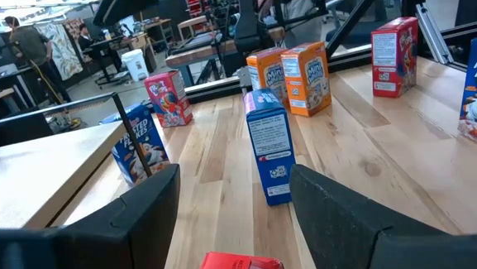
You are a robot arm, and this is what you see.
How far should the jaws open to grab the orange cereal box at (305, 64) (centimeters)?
Approx. 8.1 cm.

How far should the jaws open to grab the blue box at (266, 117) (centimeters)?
Approx. 4.0 cm.

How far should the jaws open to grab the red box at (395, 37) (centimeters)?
Approx. 8.2 cm.

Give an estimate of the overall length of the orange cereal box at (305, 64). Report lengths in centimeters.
Approx. 13.0 cm.

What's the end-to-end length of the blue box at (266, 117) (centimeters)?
Approx. 13.6 cm.

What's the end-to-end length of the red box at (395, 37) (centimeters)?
Approx. 13.3 cm.

